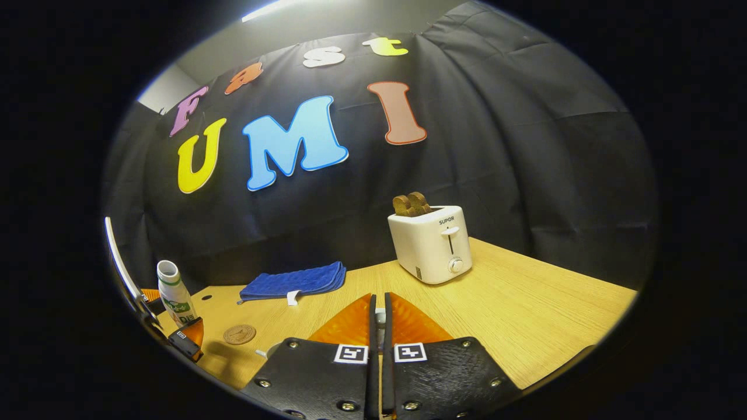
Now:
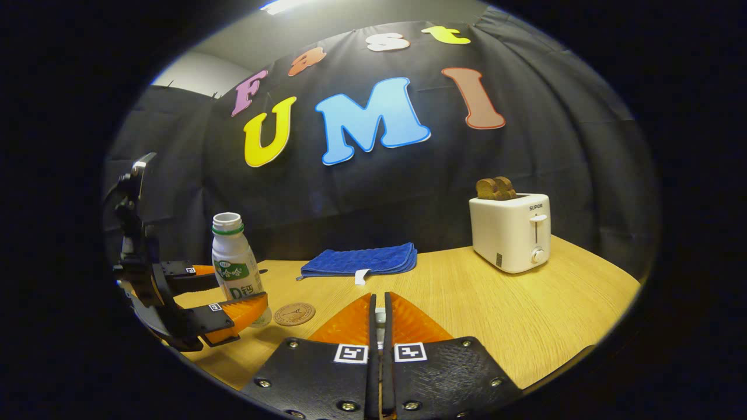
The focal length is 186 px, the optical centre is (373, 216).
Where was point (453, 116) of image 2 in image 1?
[374, 133]
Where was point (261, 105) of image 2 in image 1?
[195, 125]
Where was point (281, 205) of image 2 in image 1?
[213, 232]
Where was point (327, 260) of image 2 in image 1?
[262, 284]
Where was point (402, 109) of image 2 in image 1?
[322, 130]
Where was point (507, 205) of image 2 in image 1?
[418, 221]
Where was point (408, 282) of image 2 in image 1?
[336, 299]
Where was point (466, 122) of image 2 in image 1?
[386, 138]
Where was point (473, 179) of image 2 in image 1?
[391, 196]
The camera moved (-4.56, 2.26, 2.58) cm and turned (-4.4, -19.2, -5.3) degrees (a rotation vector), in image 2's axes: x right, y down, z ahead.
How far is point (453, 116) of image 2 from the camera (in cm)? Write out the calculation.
Match in image 1: (374, 133)
Lens distortion: too large to triangulate
Estimated depth ≈ 47.5 cm
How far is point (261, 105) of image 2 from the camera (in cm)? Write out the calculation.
Match in image 1: (195, 125)
Lens distortion: too large to triangulate
Estimated depth ≈ 60.8 cm
